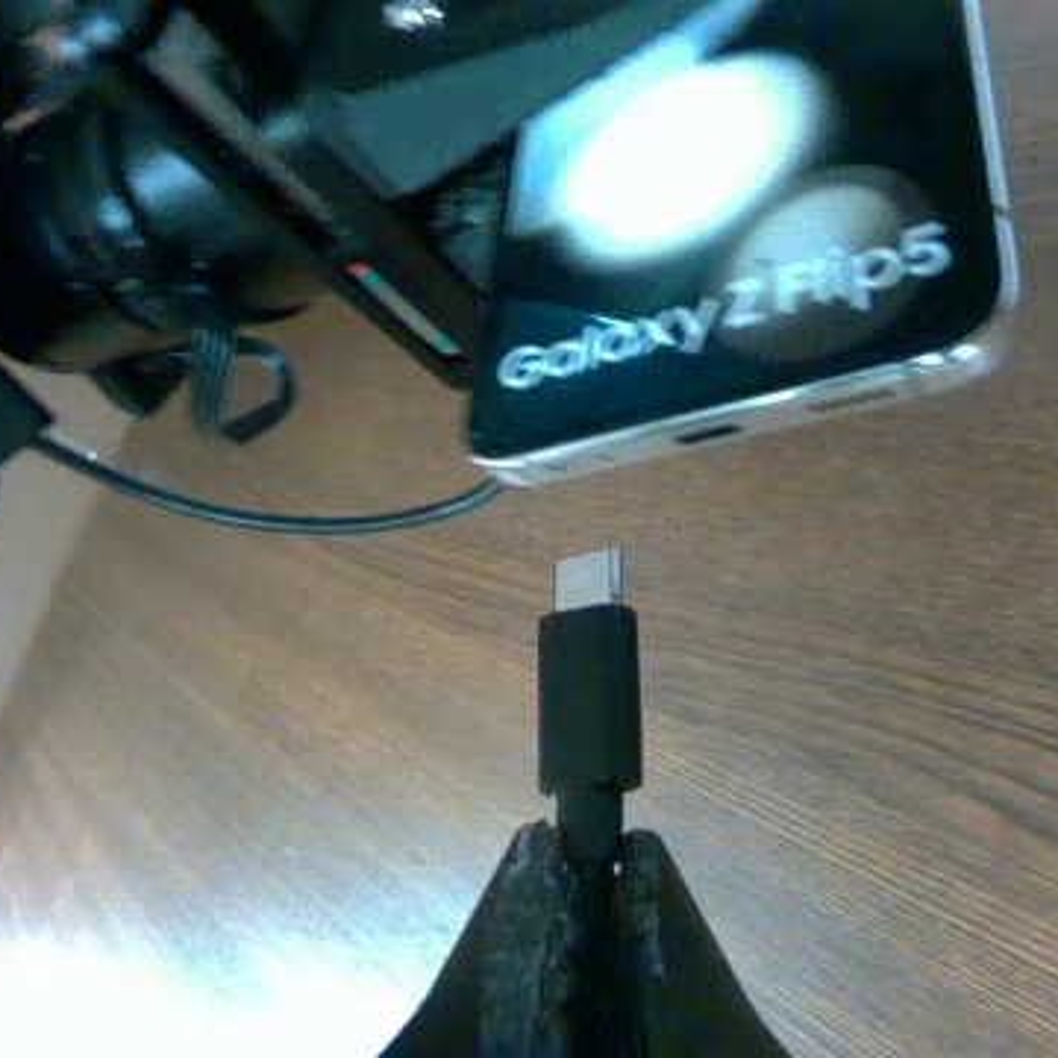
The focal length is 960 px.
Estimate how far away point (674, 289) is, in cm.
12.2
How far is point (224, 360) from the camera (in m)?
0.209
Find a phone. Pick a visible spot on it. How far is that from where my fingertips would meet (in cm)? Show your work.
Where the fingertips would meet: pixel (603, 876), depth ~ 9.5 cm
Phone: pixel (753, 280), depth ~ 11.6 cm
Forward = object depth - fingertip depth = 11.6 - 9.5 = 2.1 cm
Right of the fingertips ~ 1.8 cm
Down from the fingertips ~ -6.5 cm
Straight-line distance = sqrt(forward**2 + right**2 + down**2) = sqrt(2.1**2 + 1.8**2 + (-6.5)**2) = 7.1 cm
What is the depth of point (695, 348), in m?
0.116
